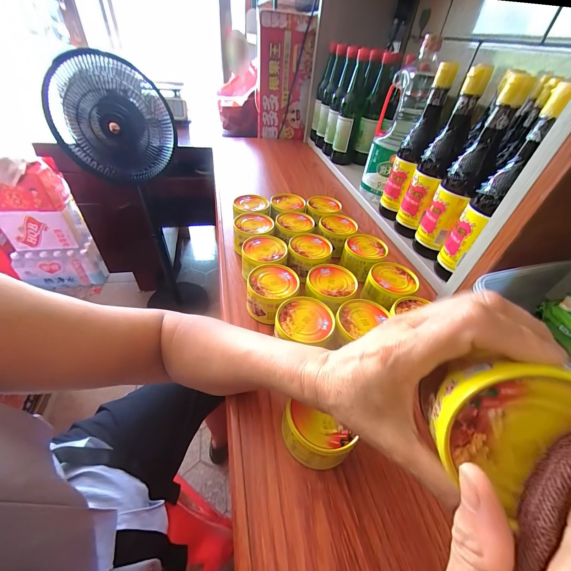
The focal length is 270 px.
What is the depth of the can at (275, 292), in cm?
37.4
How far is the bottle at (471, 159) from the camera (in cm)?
40.5
